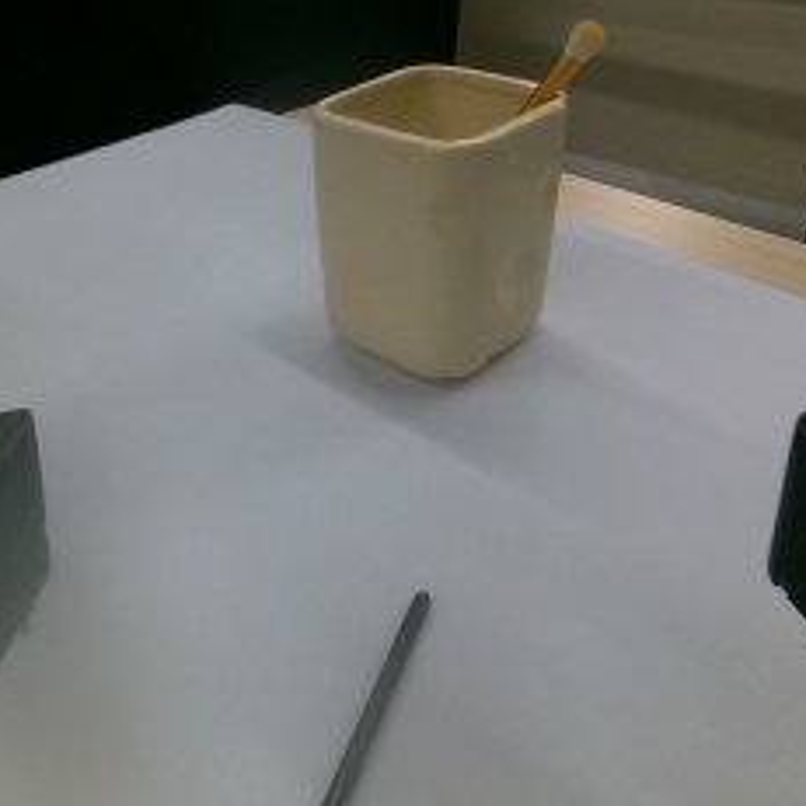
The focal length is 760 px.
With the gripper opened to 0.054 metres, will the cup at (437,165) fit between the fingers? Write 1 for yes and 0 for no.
0

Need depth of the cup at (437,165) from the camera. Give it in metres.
0.265 metres

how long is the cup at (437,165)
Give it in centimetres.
13.8 centimetres

